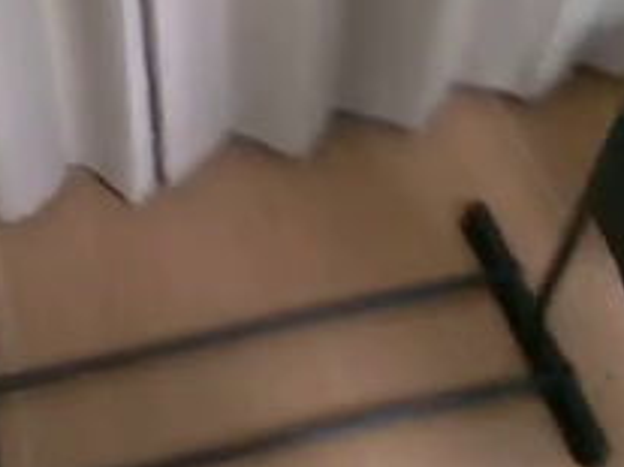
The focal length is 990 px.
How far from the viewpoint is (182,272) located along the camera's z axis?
4.742 feet

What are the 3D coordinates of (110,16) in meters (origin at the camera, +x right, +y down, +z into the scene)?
(-0.251, -0.270, 1.195)

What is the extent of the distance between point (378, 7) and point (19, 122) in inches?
21.03

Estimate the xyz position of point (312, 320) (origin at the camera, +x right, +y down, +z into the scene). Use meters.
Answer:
(-0.005, 0.121, 1.405)

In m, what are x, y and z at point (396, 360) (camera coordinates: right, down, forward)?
(0.110, 0.172, 1.392)

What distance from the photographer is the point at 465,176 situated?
1.59 meters

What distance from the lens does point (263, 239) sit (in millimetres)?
1492

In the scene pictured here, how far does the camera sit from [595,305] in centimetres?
147.1

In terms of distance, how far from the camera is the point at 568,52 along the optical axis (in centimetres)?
162.4

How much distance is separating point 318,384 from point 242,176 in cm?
37.2

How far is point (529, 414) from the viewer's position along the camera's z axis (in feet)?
4.47

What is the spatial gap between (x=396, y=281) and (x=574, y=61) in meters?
0.50

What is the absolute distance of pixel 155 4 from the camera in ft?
3.90

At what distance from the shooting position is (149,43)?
4.117 ft

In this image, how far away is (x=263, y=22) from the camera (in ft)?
4.42

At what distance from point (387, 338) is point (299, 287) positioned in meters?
0.14

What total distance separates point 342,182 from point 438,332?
29.1 cm
